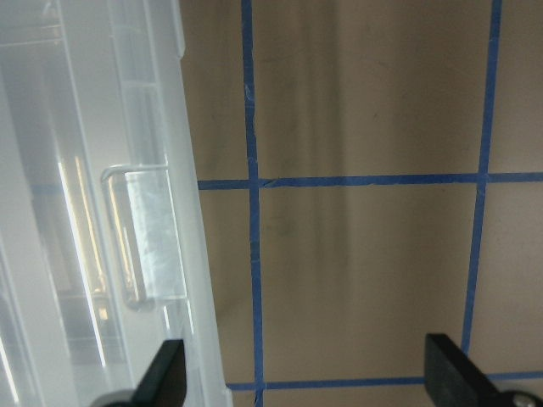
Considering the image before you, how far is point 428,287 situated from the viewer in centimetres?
43.1

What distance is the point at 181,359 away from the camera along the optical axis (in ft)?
0.458

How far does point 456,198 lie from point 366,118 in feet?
0.422

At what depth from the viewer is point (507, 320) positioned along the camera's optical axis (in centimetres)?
44.2

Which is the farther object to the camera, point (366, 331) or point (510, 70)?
point (366, 331)

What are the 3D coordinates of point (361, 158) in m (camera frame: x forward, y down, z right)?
(0.398, -0.043, 0.085)

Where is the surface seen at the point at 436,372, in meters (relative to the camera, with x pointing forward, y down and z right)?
(0.136, 0.060, 0.056)

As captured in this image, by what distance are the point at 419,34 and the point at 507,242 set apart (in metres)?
0.238

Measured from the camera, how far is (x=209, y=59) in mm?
373

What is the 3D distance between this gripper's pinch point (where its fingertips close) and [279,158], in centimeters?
25.7

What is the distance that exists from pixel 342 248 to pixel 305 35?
0.217 metres

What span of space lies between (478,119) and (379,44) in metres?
0.125

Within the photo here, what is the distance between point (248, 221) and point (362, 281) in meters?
0.142

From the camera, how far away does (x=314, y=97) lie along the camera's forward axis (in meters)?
0.384

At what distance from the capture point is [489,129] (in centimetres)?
39.4

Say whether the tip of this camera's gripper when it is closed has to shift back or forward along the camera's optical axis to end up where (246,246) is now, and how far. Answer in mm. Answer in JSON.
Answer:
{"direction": "forward", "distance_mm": 255}

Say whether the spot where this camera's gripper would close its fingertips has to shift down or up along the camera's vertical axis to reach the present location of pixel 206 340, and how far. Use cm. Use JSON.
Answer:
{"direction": "down", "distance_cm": 3.2}

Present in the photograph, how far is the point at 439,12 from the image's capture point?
0.369m

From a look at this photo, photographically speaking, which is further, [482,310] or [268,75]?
[482,310]

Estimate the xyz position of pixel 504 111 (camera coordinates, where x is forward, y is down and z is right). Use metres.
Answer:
(0.391, -0.089, 0.228)

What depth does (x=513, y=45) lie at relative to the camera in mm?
377

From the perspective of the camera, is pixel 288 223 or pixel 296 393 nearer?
pixel 288 223

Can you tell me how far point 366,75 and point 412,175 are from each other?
0.111 m

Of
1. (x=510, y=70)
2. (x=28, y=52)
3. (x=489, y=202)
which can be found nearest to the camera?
(x=28, y=52)

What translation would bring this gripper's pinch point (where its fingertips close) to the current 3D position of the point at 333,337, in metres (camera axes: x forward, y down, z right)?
(0.282, 0.095, 0.054)

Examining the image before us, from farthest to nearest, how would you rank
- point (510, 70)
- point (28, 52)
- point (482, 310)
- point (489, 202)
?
point (482, 310)
point (489, 202)
point (510, 70)
point (28, 52)

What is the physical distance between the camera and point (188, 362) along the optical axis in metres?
0.276
